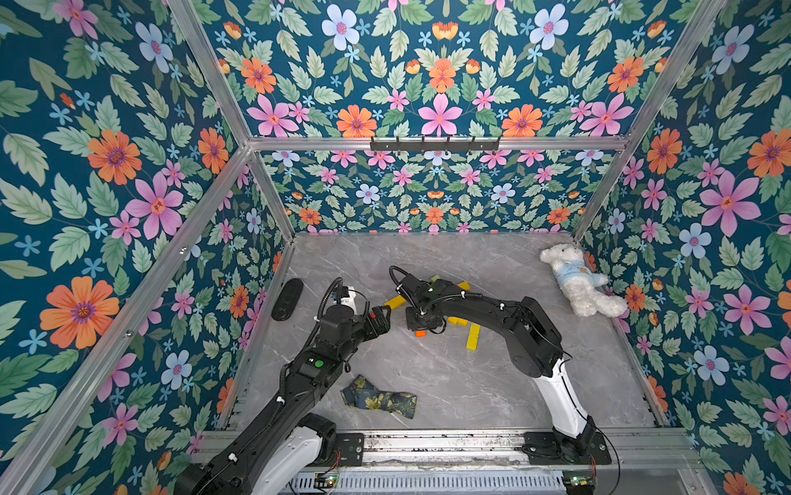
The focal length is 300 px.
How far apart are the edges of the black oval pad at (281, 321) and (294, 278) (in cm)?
16.7
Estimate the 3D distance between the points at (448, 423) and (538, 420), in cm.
23.9
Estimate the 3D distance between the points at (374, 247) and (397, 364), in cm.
47.8
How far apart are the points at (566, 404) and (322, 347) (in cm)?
50.6
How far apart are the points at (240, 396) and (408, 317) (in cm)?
53.0
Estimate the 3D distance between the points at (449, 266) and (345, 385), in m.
0.537
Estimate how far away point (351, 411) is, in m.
0.813
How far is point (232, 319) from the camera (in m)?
0.917
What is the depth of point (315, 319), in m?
0.601
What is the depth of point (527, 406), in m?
0.817
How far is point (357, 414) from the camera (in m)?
0.808
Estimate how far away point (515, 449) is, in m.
0.764
